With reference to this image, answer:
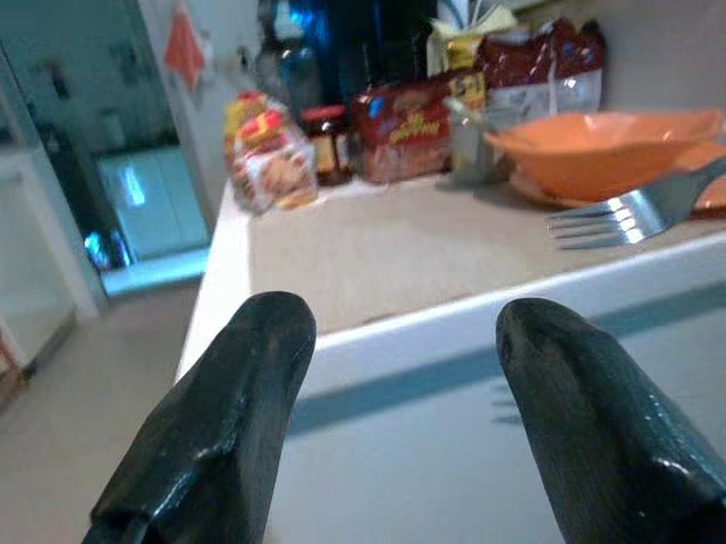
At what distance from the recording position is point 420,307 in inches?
11.74

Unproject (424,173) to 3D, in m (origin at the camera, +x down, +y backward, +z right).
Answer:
(-0.133, -0.632, 0.079)

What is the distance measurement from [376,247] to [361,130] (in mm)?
266

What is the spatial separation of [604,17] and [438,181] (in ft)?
1.074

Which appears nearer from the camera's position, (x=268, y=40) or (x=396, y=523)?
(x=396, y=523)

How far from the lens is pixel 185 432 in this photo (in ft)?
0.195

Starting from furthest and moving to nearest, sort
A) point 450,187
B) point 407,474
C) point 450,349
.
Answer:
1. point 450,187
2. point 407,474
3. point 450,349

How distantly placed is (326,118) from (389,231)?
269 mm

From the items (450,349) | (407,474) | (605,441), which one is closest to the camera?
(605,441)

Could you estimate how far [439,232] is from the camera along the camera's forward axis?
1.384ft

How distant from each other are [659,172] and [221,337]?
420mm

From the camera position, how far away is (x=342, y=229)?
47.6 centimetres

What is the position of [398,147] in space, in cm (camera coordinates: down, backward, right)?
(-16.4, -61.4, 4.2)

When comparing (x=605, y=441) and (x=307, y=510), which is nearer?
(x=605, y=441)

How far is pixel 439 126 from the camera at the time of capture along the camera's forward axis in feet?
2.020

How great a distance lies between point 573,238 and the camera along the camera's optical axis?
36.4 cm

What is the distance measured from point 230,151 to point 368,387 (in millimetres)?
381

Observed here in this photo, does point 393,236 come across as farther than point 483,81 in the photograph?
No

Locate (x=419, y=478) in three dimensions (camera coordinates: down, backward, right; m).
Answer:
(0.160, -0.353, 0.040)

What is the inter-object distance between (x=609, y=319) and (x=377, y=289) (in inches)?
6.50

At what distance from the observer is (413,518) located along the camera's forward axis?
0.370 metres

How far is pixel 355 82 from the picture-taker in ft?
2.573

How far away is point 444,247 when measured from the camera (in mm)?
387
